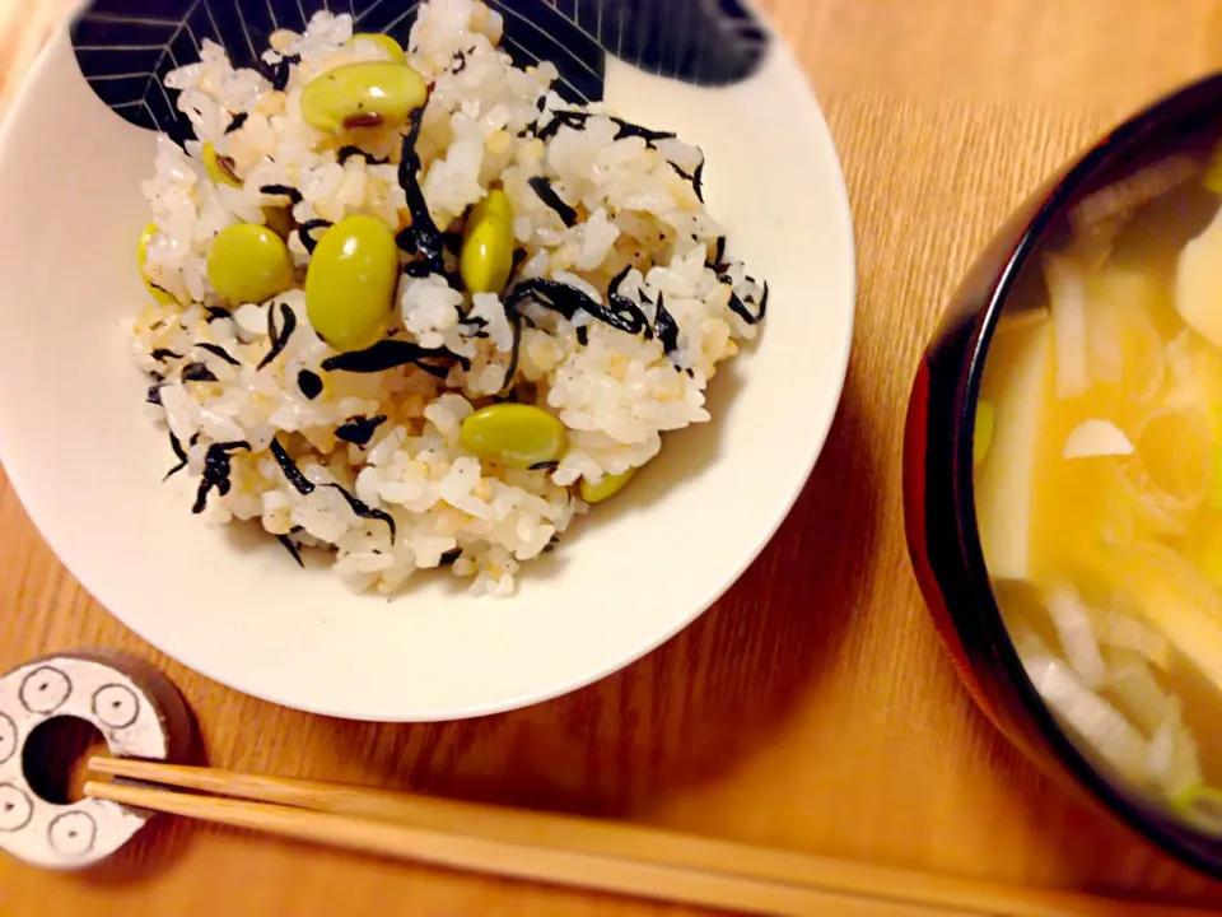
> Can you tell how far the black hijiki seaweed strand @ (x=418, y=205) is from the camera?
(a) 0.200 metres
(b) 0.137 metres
(a) 0.200 metres
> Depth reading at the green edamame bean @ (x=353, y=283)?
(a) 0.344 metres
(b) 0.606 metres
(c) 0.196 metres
(c) 0.196 metres
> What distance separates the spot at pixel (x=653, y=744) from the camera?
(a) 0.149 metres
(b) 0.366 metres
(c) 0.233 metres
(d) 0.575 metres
(c) 0.233 metres
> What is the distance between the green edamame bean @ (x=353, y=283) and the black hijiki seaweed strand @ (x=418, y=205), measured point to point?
0.014 metres
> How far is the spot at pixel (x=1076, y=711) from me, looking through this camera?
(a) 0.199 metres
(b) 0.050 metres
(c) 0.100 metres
(a) 0.199 metres
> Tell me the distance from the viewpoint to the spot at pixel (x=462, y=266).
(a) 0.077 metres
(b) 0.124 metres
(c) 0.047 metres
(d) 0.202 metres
(d) 0.202 metres
